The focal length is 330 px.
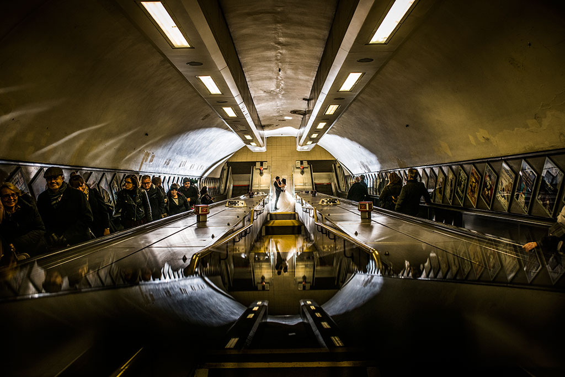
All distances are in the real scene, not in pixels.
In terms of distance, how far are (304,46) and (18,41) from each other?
4352 millimetres

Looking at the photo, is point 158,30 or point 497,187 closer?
point 158,30

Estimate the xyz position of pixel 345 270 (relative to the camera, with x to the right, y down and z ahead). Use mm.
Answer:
(617, 797, 3258)

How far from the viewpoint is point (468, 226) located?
706cm

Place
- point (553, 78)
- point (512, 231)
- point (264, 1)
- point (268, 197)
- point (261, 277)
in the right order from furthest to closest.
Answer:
point (268, 197)
point (512, 231)
point (264, 1)
point (553, 78)
point (261, 277)

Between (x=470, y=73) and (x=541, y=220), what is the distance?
2387 millimetres

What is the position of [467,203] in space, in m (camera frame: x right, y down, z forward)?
(3.99, 0.32, 7.22)

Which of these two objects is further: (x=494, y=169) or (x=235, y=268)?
(x=494, y=169)

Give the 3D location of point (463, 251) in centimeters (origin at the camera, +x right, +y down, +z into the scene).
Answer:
(186, 65, 343)

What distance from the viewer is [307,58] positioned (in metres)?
6.80

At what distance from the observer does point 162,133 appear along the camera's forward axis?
8.80m

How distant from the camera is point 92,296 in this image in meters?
2.25

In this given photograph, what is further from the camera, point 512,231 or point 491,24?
point 512,231

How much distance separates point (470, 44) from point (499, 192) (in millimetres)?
3074

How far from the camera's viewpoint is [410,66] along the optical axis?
5.50m

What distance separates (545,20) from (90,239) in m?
5.53

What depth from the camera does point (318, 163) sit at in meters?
24.2

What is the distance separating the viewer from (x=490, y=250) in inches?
134

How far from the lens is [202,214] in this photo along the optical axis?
6.22 meters

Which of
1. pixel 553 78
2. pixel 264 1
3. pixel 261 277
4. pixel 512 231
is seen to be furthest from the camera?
pixel 512 231

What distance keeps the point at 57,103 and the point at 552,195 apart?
706 centimetres

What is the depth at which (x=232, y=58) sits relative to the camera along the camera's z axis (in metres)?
5.88

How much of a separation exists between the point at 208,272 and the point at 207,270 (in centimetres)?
8
